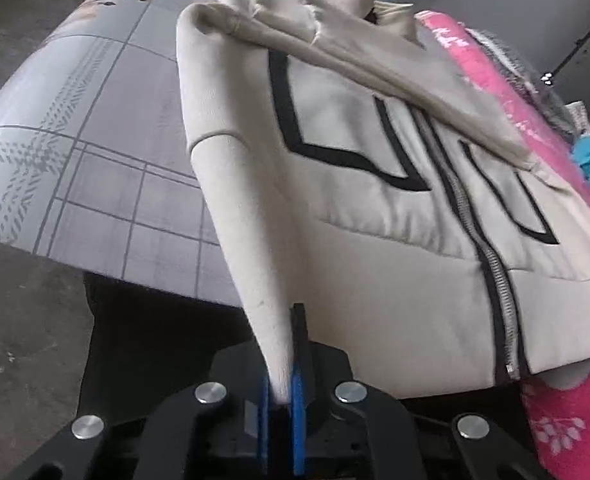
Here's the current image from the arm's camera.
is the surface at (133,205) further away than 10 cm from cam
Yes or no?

Yes

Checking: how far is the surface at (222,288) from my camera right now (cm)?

Approx. 15.8 cm

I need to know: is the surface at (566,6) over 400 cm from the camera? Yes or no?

No

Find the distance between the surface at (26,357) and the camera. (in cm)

Approx. 48.7 cm

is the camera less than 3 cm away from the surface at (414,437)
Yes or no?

No

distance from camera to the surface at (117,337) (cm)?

Approx. 16.7 cm

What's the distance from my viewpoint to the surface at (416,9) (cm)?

Approx. 198.8 cm

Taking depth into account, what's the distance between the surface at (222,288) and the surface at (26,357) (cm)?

Approx. 53.1 cm

